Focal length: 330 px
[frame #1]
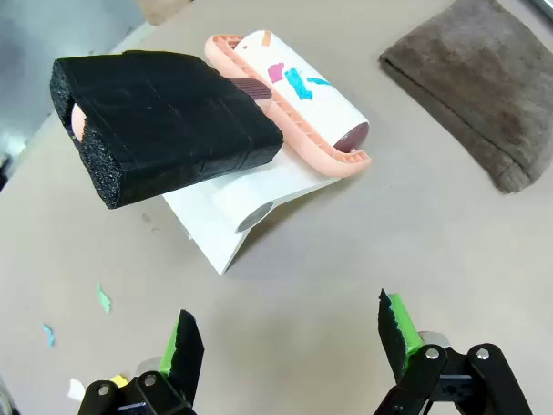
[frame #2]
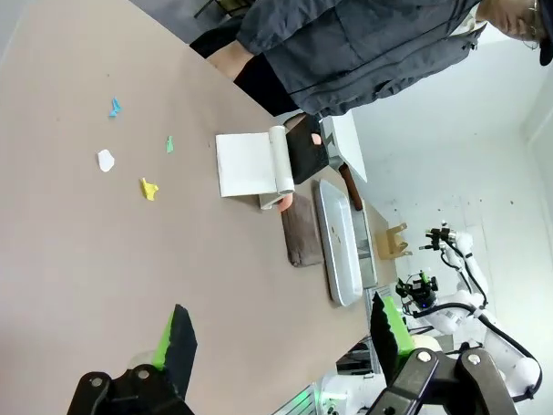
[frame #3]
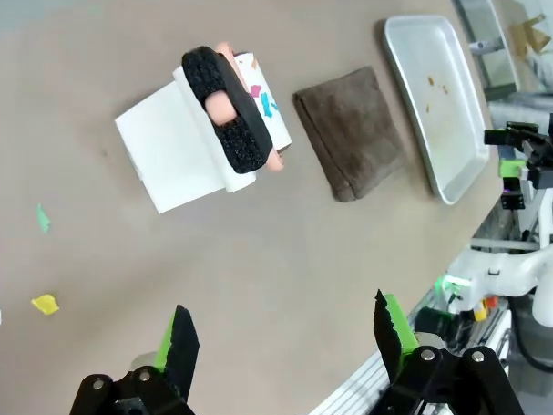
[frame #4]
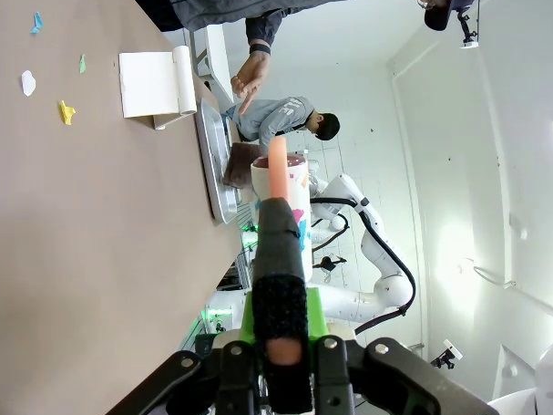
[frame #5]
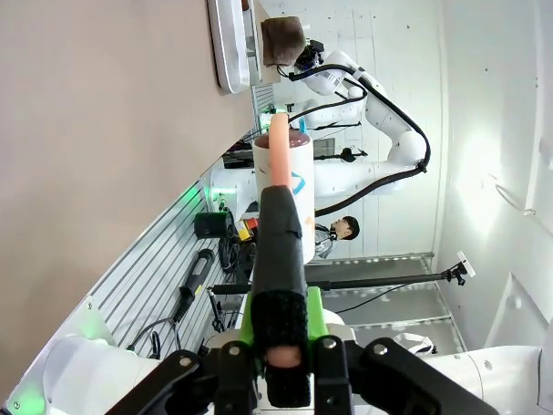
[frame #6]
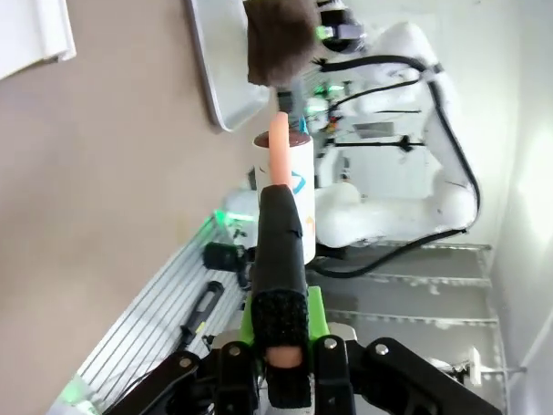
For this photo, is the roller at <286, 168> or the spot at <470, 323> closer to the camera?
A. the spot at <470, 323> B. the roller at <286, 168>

B. the roller at <286, 168>

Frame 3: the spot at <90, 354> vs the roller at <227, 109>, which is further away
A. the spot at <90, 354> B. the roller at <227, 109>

A. the spot at <90, 354>

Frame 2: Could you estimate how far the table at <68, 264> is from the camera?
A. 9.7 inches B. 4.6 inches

A. 9.7 inches

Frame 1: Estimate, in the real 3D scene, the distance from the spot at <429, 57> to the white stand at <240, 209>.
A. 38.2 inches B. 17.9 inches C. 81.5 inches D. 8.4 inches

D. 8.4 inches

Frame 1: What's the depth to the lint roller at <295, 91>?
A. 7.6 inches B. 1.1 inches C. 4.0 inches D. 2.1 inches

A. 7.6 inches

